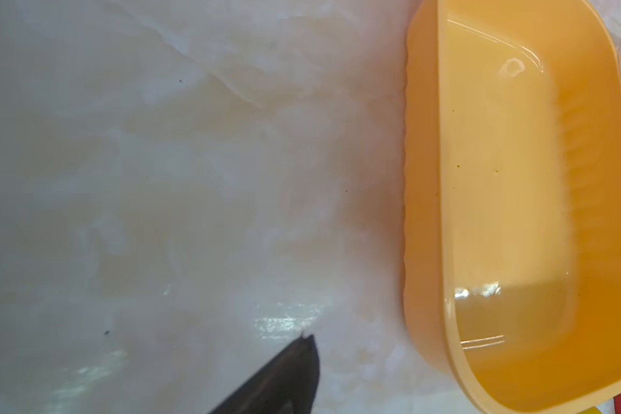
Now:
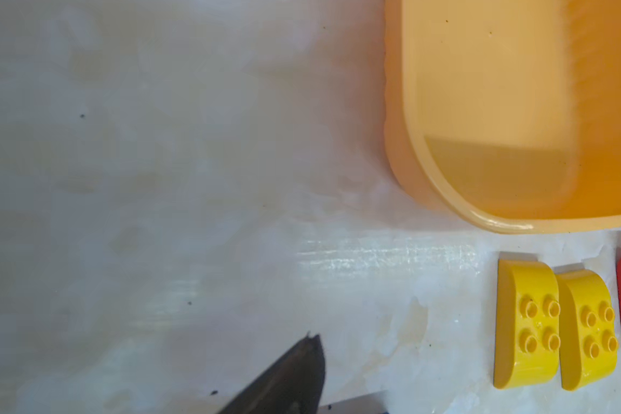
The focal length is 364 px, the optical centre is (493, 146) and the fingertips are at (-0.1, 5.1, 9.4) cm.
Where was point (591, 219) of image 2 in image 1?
[602, 390]
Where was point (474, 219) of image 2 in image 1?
out of view
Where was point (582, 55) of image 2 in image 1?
[578, 185]
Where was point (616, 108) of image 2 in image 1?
[614, 245]
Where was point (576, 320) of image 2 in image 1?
out of view
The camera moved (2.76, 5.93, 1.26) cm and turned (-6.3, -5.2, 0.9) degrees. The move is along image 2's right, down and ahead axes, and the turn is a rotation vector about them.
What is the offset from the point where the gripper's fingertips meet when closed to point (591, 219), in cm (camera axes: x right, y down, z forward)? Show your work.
In image 1: (602, 390)
Lens distortion: small, but non-square pixels can throw off triangulation
Depth ≈ 17.4 cm
Right of the camera ≈ 4.7 cm
Down from the camera ≈ 3.3 cm
From the fingertips = (right, down, depth) - fingertips = (4.7, 3.3, 17.4) - (-0.1, 5.1, 9.4) = (4.8, -1.8, 8.0) cm
Between the fingers? no
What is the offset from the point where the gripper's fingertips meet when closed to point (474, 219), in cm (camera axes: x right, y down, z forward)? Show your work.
In image 1: out of view, so can't triangulate
Depth ≈ 13.9 cm
Right of the camera ≈ -0.7 cm
Down from the camera ≈ 2.6 cm
From the fingertips = (right, down, depth) - fingertips = (-0.7, 2.6, 13.9) - (-0.1, 5.1, 9.4) = (-0.6, -2.5, 4.5) cm
Between the fingers? no
